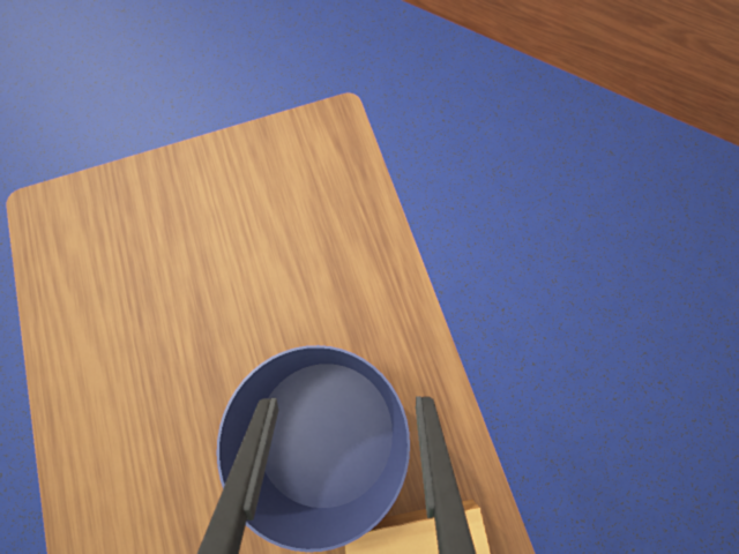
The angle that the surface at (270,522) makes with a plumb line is 5 deg.
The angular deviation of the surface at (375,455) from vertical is 90 deg.
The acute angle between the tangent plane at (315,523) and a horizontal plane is 82 deg.
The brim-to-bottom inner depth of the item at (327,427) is 46 mm.
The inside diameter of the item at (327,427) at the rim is 89 mm.
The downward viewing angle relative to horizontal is 75 deg.
